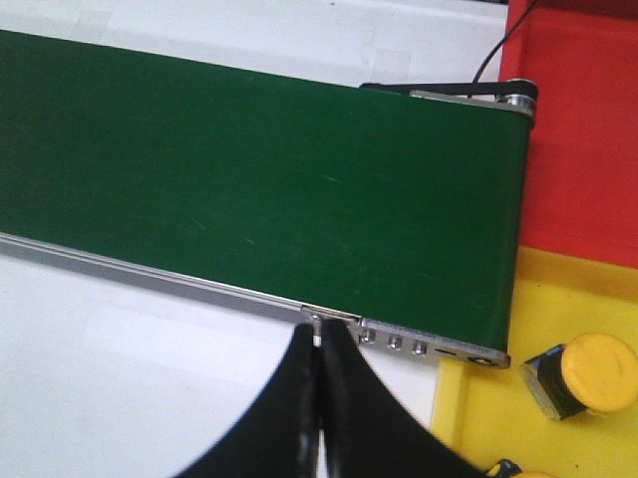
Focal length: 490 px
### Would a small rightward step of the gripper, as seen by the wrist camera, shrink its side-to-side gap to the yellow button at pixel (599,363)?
Yes.

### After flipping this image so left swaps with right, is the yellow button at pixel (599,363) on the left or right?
Left.

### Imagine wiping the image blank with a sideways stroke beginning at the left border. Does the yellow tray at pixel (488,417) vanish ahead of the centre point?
No.

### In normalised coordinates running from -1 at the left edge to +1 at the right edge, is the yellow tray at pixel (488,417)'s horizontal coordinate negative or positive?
Positive.

